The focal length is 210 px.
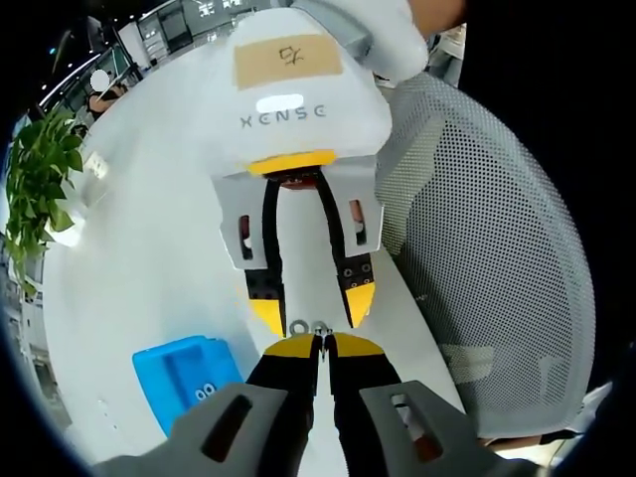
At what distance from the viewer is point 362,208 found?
0.118 metres

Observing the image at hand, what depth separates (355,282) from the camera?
0.133 meters

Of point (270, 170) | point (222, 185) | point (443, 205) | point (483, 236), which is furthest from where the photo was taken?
point (443, 205)

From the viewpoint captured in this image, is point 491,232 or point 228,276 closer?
point 491,232

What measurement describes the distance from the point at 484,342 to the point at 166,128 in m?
0.677

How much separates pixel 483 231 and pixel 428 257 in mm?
73

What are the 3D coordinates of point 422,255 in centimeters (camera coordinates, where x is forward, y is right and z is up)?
(21.9, 11.5, -2.0)

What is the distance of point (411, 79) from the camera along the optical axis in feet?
0.455

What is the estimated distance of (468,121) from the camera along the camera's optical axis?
0.415 feet

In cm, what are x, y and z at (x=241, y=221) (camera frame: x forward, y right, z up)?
(11.5, -4.6, 1.0)

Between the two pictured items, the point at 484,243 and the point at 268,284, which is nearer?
the point at 268,284

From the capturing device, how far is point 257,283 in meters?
0.128

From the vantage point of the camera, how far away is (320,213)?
0.789 feet

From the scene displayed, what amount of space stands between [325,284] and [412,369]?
134mm

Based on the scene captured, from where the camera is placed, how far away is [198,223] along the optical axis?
0.791 ft

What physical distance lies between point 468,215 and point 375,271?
0.370 ft

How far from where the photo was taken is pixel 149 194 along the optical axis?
0.872ft
